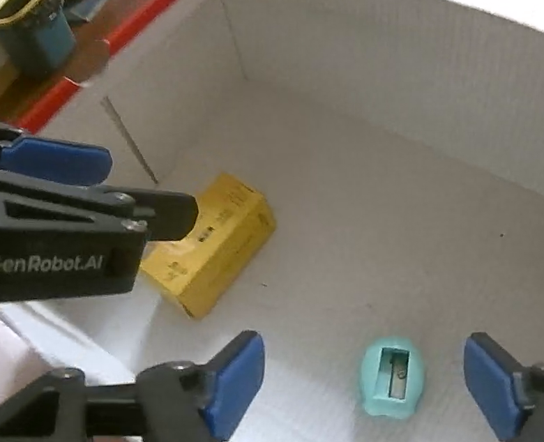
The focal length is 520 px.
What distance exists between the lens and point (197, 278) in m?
0.26

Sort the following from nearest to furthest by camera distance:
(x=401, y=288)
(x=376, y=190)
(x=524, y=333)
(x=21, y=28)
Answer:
(x=524, y=333)
(x=401, y=288)
(x=376, y=190)
(x=21, y=28)

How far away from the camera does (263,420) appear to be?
0.24m

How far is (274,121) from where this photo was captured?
0.34 meters

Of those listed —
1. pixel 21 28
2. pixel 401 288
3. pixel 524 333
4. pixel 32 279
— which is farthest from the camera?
pixel 21 28

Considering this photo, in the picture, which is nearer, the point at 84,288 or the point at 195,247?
the point at 84,288

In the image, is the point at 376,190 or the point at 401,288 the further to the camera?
the point at 376,190

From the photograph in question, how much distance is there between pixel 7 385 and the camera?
28.1 cm

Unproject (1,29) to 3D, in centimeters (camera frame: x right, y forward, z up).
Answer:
(-97.2, 155.5, 64.9)

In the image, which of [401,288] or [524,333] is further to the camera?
[401,288]

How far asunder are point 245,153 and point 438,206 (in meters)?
0.13

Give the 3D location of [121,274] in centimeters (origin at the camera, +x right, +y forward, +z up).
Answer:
(-3.9, 13.2, -1.4)

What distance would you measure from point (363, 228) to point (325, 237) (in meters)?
0.02

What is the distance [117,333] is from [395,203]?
17.5cm

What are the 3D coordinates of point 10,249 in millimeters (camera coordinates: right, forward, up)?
(-59, 106, -6)

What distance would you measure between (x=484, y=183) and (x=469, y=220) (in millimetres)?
26

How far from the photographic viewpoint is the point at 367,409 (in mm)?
219

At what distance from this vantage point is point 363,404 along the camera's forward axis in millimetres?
220

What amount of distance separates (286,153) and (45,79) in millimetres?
1689

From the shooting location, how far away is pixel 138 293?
29.6 cm

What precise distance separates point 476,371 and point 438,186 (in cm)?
18.7

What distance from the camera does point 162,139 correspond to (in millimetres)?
320

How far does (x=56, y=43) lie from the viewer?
5.457 ft
